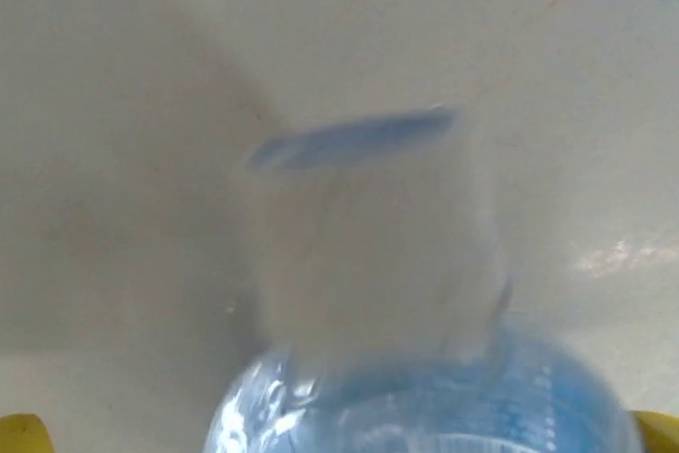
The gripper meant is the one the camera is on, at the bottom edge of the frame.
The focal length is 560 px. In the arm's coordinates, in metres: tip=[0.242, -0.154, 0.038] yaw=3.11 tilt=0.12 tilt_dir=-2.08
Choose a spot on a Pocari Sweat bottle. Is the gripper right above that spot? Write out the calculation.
Pocari Sweat bottle: pixel (404, 435)
Where the gripper would land: (322, 379)
Gap right in the image ≈ 0.015 m
Gap up in the image ≈ -0.009 m
Image right, in the arm's axes = (cos(yaw), sin(yaw)) = (cos(3.11), sin(3.11)) = (-1.000, 0.032)
Image up, in the arm's axes = (-sin(yaw), cos(yaw)) = (-0.032, -1.000)
Move = gap right × image right + gap up × image up = 0.015 × (-1.000, 0.032) + (-0.009) × (-0.032, -1.000) = (-0.015, 0.009) m
Target = tip + move = (0.242, -0.154) + (-0.015, 0.009) = (0.227, -0.145) m
Distance to move = √((-0.015)² + 0.009²) = 0.017 m
Lined up (within 0.02 m)? 0.017 < 0.02, so yes
